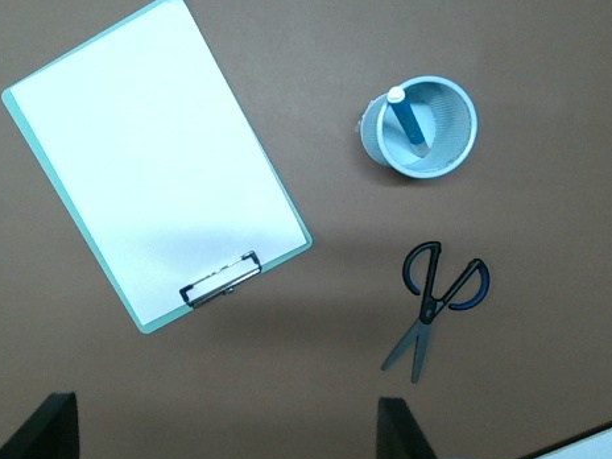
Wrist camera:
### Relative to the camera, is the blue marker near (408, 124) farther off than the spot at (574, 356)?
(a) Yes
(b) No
b

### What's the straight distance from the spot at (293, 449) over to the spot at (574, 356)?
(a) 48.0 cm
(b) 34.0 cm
b

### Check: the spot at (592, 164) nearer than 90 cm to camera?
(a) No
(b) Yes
b

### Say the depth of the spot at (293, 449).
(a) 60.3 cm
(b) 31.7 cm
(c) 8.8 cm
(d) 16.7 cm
a

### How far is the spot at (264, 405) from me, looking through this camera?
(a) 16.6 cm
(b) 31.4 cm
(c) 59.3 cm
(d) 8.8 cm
c

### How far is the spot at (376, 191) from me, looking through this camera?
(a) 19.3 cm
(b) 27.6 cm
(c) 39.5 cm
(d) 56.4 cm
d

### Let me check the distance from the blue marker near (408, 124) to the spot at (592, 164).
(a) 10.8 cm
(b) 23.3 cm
b

